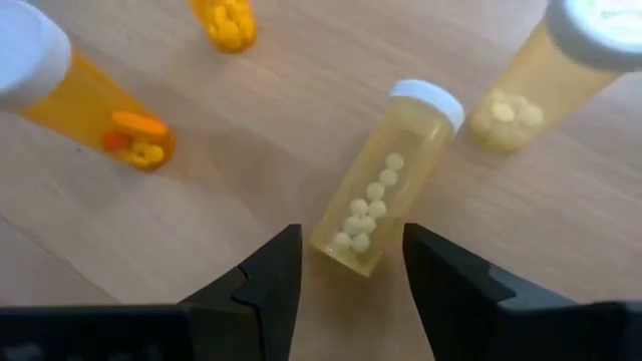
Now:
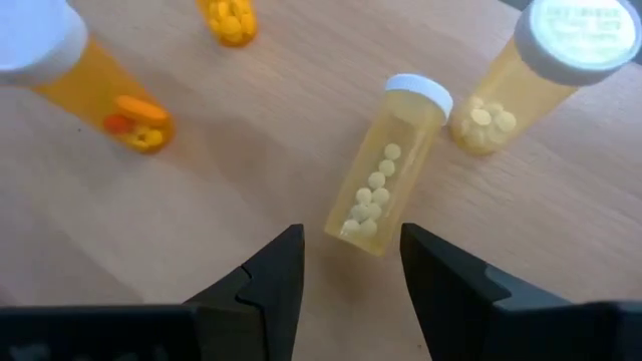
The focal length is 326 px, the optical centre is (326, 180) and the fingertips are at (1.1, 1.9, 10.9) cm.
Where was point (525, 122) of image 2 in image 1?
[552, 116]
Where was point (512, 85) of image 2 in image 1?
[538, 77]
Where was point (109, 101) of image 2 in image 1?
[105, 118]
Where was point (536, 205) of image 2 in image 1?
[567, 204]
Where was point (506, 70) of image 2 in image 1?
[532, 60]
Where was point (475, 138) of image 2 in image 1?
[497, 135]
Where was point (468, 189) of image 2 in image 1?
[489, 188]
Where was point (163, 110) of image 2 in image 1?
[162, 124]
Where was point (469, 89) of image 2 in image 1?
[489, 84]
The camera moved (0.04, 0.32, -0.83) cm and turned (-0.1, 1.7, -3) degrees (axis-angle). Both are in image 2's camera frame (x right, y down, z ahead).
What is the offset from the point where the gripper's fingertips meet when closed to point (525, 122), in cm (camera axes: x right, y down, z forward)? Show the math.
Same point in image 1: (552, 116)
Lens distortion: small
With the camera's turn undone = (552, 116) rotated by (0.1, -1.7, 3) degrees = (541, 128)
Disparity in x = 541 - 525 = 16 px
Pixels from centre = 541 - 326 = 215 px
Depth = (focal length * move right - pixels from centre * move ahead) / disparity = (326 * 0.04 - 215 * (-0.83)) / 16 = (13.04 - (-178.45)) / 16 = 191.49 / 16 = 12.0 cm
Right of the camera = (x - centre x) * depth / focal length = (525 - 326) * 12.0 / 326 = 7.3 cm
Down from the camera = (y - centre y) * depth / focal length = (122 - 180) * 12.0 / 326 = -2.1 cm
Offset = (right, down, depth) - fingertips = (7.3, -2.1, 12.0) - (1.1, 1.9, 10.9) = (6.2, -4.0, 1.1) cm
Would closing now pinch that exact spot? no
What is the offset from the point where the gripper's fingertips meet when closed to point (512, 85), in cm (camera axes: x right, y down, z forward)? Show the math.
Same point in image 1: (538, 77)
Lens distortion: small
With the camera's turn undone = (538, 77) rotated by (0.1, -1.7, 3) degrees = (530, 89)
Disparity in x = 530 - 512 = 18 px
Pixels from centre = 530 - 326 = 204 px
Depth = (focal length * move right - pixels from centre * move ahead) / disparity = (326 * 0.04 - 204 * (-0.83)) / 18 = (13.04 - (-169.32)) / 18 = 182.36 / 18 = 10.1 cm
Right of the camera = (x - centre x) * depth / focal length = (512 - 326) * 10.1 / 326 = 5.8 cm
Down from the camera = (y - centre y) * depth / focal length = (85 - 180) * 10.1 / 326 = -2.9 cm
Offset = (right, down, depth) - fingertips = (5.8, -2.9, 10.1) - (1.1, 1.9, 10.9) = (4.7, -4.8, -0.8) cm
Would closing now pinch that exact spot? no
